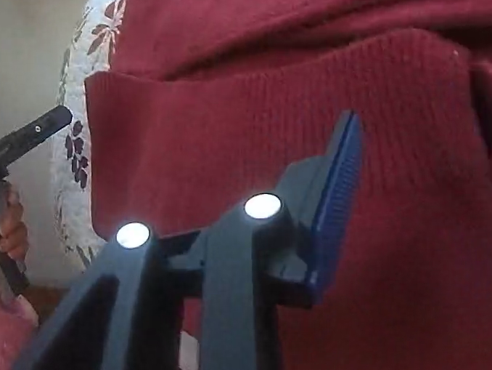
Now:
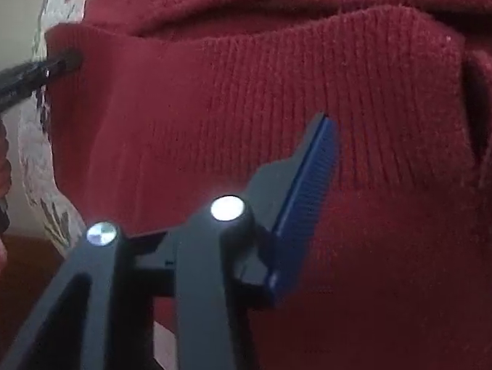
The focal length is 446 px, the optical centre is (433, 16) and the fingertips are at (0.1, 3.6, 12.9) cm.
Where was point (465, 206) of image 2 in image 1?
[484, 200]
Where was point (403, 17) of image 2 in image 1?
[414, 38]
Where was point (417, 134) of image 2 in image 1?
[435, 139]
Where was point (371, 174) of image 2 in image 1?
[397, 179]
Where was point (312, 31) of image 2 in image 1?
[335, 59]
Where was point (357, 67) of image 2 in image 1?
[377, 86]
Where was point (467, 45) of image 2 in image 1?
[472, 57]
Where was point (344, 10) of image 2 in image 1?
[361, 38]
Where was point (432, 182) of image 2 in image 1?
[453, 180]
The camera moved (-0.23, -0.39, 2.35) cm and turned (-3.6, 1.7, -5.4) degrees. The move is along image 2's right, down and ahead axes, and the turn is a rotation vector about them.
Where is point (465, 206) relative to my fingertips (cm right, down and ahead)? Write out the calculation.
Match in image 1: (484, 200)
Lens distortion: large, but it has little effect on this depth
Corrected for the turn = (484, 200) rotated by (3.6, -1.7, 5.4) degrees = (454, 171)
Shift in y = 171 - 206 = -35 px
Pixels from centre = 171 - 16 = 155 px
Depth = (focal length * move down - pixels from centre * move ahead) / shift = (446 * (-0.39) - 155 * 2.35) / (-35) = (-173.94 - 364.25) / (-35) = -538.19 / (-35) = 15.4 cm
Right of the camera ~ 1.2 cm
Down from the camera ~ 7.0 cm
Offset = (right, down, depth) - fingertips = (1.2, 7.0, 15.4) - (0.1, 3.6, 12.9) = (1.1, 3.4, 2.5) cm
Between the fingers? no
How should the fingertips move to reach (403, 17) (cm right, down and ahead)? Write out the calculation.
Match in image 1: (414, 38)
Lens distortion: small
Corrected for the turn = (414, 38) rotated by (3.6, -1.7, 5.4) degrees = (400, 8)
Shift in y = 8 - 17 = -9 px, too small to triangulate
Depth ~ 16.9 cm
Right of the camera = (x - centre x) * depth / focal length = (403 - 433) * 16.9 / 446 = -1.1 cm
Down from the camera = (y - centre y) * depth / focal length = (17 - 16) * 16.9 / 446 = 0.0 cm
Offset = (right, down, depth) - fingertips = (-1.1, 0.0, 16.9) - (0.1, 3.6, 12.9) = (-1.2, -3.6, 4.0) cm
Between the fingers? no
